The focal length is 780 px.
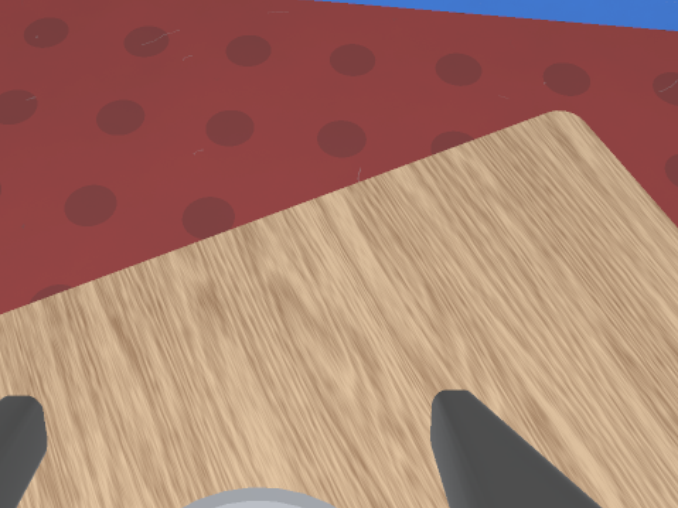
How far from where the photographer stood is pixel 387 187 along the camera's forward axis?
1.189ft

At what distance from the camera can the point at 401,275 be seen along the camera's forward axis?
336 millimetres

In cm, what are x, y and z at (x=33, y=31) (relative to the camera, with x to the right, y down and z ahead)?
(-16.3, -11.9, 41.4)

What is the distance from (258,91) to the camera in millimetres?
395

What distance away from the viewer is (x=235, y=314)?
32.2 centimetres

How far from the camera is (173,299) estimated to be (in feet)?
1.066

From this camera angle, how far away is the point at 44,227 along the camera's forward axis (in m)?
0.344

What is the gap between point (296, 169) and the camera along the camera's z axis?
1.206ft

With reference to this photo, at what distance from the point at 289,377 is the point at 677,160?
0.702 feet

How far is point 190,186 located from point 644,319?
206 millimetres

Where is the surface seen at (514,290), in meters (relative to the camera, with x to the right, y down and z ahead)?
(0.074, 0.016, 0.334)

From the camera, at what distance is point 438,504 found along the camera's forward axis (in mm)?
282

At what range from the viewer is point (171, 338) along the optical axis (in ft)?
1.032

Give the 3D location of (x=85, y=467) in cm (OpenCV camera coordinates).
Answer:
(-9.4, 8.0, 28.3)
